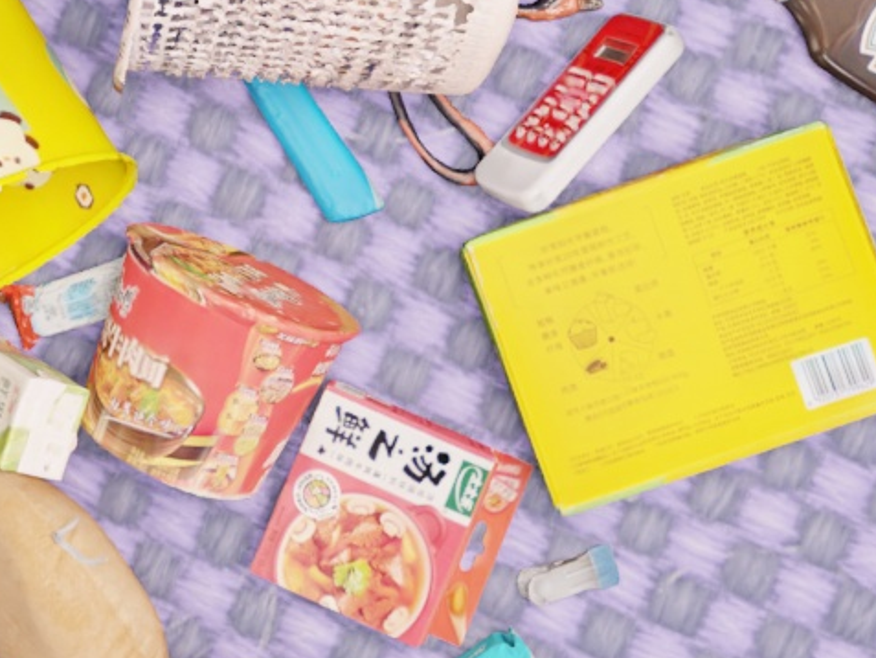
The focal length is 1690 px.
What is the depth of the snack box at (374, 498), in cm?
94.0
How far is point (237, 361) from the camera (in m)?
0.866
